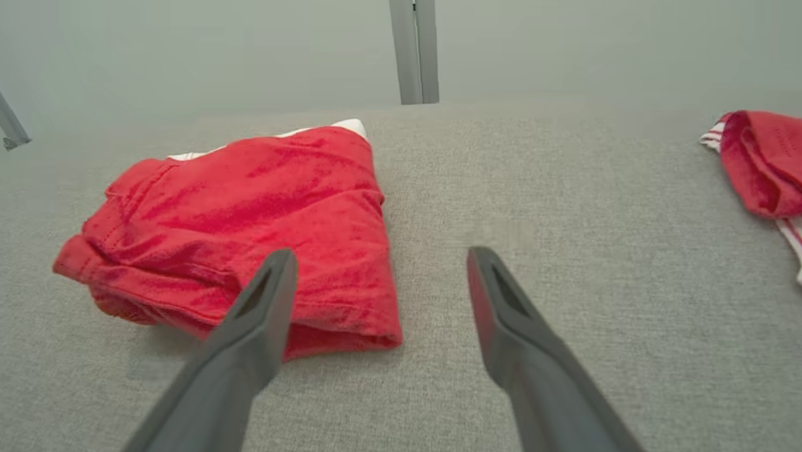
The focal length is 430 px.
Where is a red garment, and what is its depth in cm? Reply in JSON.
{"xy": [185, 229], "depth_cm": 21.1}
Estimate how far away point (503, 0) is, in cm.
66.4
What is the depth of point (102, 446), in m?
0.205
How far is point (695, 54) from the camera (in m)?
0.640
